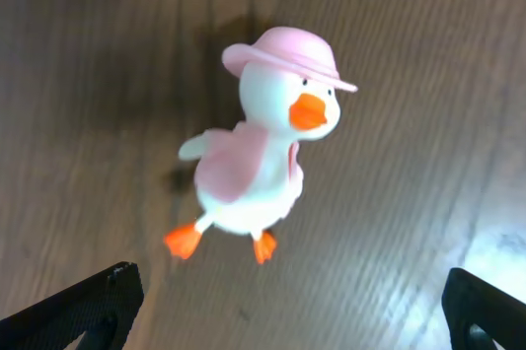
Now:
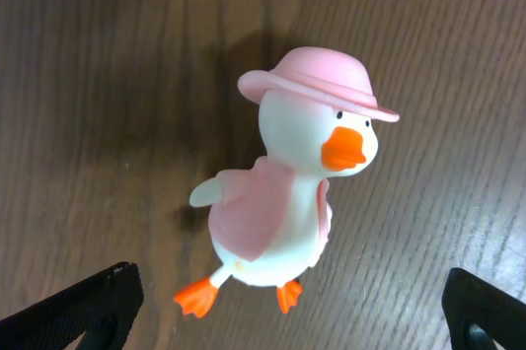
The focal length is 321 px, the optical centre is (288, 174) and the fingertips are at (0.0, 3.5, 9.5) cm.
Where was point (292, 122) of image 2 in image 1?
[266, 88]
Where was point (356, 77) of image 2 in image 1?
[322, 52]
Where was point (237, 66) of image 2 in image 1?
[223, 45]
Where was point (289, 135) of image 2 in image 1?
[263, 99]
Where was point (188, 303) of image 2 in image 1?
[176, 244]
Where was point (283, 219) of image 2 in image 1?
[258, 171]
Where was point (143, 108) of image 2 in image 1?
[139, 81]
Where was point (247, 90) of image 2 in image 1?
[230, 63]
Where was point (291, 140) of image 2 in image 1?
[265, 103]
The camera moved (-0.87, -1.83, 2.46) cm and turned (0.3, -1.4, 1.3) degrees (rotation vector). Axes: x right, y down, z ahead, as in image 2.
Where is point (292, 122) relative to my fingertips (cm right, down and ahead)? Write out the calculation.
Same point in image 1: (266, 88)
Lens distortion: small
With the camera's turn undone = (266, 88) rotated by (-0.3, 1.4, -1.3) degrees = (272, 90)
Parallax in y = 90 - 122 = -32 px
Pixels from centre = 90 - 174 = -84 px
Depth = (focal length * move down - pixels from centre * move ahead) / parallax = (321 * (-1.83) - (-84) * 2.46) / (-32) = (-587.43 - (-206.64)) / (-32) = -380.79 / (-32) = 11.9 cm
Right of the camera = (x - centre x) * depth / focal length = (292 - 288) * 11.9 / 321 = 0.1 cm
Down from the camera = (y - centre y) * depth / focal length = (122 - 174) * 11.9 / 321 = -1.9 cm
Offset = (right, down, depth) - fingertips = (0.1, -1.9, 11.9) - (0.0, 3.5, 9.5) = (0.1, -5.4, 2.4) cm
Between the fingers? no
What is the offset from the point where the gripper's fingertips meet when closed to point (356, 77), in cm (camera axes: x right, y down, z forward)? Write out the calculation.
Same point in image 1: (322, 52)
Lens distortion: small
With the camera's turn undone = (322, 52) rotated by (-0.3, 1.4, -1.3) degrees = (327, 53)
Parallax in x = 327 - 356 = -29 px
Pixels from centre = 327 - 288 = 39 px
Depth = (focal length * move right - pixels from centre * move ahead) / parallax = (321 * (-0.87) - 39 * 2.46) / (-29) = (-279.27 - 95.94) / (-29) = -375.21 / (-29) = 12.9 cm
Right of the camera = (x - centre x) * depth / focal length = (356 - 288) * 12.9 / 321 = 2.7 cm
Down from the camera = (y - centre y) * depth / focal length = (77 - 174) * 12.9 / 321 = -3.9 cm
Offset = (right, down, depth) - fingertips = (2.7, -3.9, 12.9) - (0.0, 3.5, 9.5) = (2.7, -7.4, 3.4) cm
Between the fingers? no
